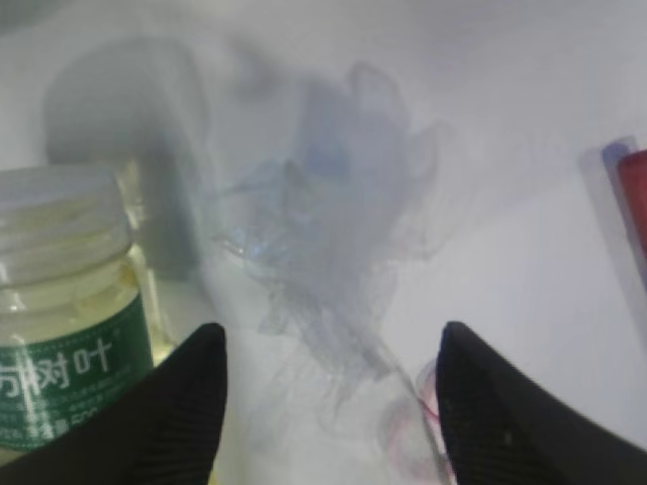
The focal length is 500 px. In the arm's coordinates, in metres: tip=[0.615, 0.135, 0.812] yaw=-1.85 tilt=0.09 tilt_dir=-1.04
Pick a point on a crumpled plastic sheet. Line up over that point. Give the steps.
Crumpled plastic sheet: at (324, 231)
Where the gripper would land: (324, 282)
Error right in the picture ≈ 0.000 m
Error up in the picture ≈ 0.018 m
Picture right, in the arm's axes = (cos(yaw), sin(yaw)) = (cos(-1.85), sin(-1.85)) = (-0.276, -0.961)
Picture up, in the arm's axes = (-sin(yaw), cos(yaw)) = (0.961, -0.276)
Move = error right × picture right + error up × picture up = 0.000 × (-0.276, -0.961) + 0.018 × (0.961, -0.276) = (0.017, -0.005) m
Target = tip + move = (0.615, 0.135) + (0.017, -0.005) = (0.632, 0.130) m
Length of the move = √(0.017² + (-0.005)²) = 0.018 m
Lined up to begin with (within 0.02 m)? 0.018 < 0.02, so yes
